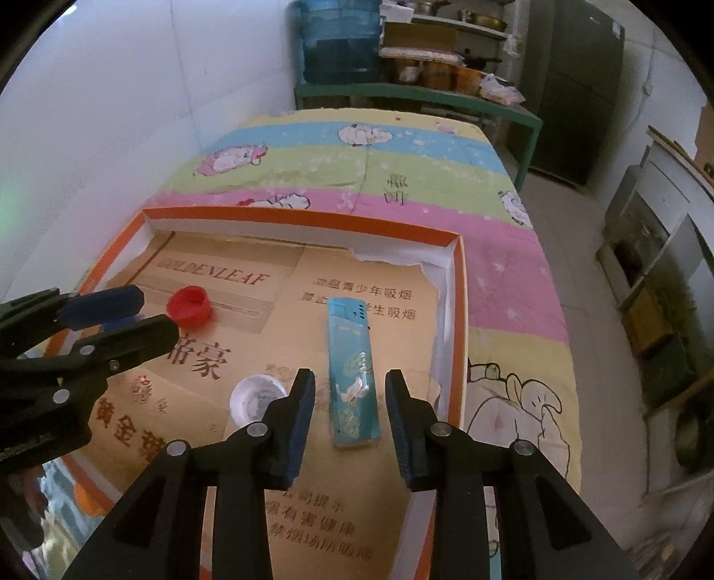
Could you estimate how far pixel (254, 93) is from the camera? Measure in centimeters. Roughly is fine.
I'd estimate 49 centimeters.
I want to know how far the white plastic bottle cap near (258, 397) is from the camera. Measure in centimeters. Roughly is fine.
Roughly 13 centimeters from the viewpoint.
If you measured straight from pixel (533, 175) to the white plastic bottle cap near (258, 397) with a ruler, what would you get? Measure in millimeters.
Approximately 2025 millimeters.
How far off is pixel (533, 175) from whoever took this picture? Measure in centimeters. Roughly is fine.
Approximately 141 centimeters.
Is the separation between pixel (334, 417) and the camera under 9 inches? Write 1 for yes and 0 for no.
1
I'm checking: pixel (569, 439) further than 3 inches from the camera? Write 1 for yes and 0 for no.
1
